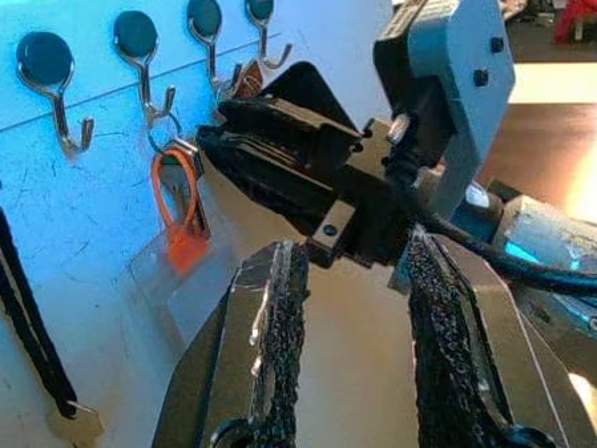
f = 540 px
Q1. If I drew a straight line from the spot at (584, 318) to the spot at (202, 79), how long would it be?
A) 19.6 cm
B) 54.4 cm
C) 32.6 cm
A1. A

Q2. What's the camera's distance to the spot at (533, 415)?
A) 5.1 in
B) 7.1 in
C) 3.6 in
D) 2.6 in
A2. D

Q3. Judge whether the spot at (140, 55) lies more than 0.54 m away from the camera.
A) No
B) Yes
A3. A

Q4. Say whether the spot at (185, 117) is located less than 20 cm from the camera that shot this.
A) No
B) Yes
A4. A

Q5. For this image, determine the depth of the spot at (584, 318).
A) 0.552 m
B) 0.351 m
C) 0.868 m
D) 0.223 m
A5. D

